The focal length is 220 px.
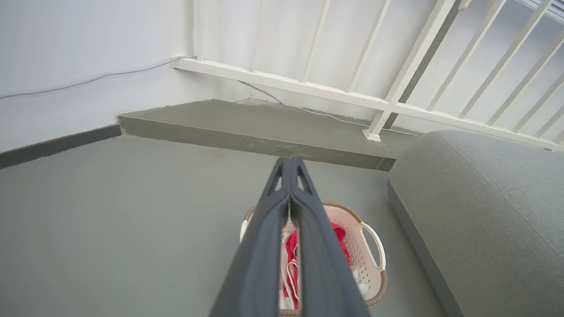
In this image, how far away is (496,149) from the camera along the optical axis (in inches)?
21.12

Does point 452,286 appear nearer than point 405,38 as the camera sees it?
Yes

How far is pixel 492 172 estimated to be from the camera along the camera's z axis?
467 millimetres

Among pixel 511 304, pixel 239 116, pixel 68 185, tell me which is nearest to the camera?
pixel 511 304

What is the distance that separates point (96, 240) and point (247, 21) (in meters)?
0.861

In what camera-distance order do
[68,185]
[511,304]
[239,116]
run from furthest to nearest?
[239,116] > [68,185] > [511,304]

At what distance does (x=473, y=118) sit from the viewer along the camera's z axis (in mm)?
1001

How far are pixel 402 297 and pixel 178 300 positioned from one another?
525 mm

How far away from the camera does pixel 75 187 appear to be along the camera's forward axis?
0.557 metres

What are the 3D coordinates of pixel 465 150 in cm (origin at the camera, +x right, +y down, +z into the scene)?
(46.9, -0.3, 53.2)

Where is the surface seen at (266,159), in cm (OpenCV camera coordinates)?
(-5.6, 2.7, 83.0)

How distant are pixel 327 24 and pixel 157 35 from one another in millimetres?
671

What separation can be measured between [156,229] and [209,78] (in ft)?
2.013

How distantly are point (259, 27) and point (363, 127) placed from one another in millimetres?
683

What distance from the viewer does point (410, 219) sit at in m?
0.607

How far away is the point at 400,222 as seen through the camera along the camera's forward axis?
727 millimetres

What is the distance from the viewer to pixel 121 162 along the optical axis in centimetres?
65.8

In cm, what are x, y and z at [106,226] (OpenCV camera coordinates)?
(-41.7, 17.7, 50.1)

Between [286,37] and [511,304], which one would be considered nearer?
[511,304]

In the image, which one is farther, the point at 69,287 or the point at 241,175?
the point at 241,175

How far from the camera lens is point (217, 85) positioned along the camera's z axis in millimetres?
940

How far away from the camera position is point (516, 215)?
38.9 centimetres

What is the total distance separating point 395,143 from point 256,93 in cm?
71.0
